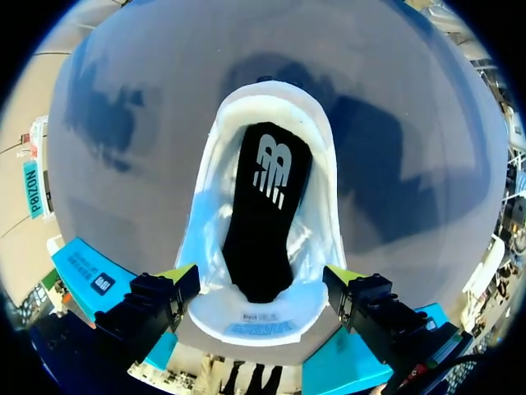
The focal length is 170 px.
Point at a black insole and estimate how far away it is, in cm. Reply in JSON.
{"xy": [263, 214], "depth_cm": 15.1}
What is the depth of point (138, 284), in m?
0.062
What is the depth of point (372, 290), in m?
0.061
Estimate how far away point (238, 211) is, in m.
0.153
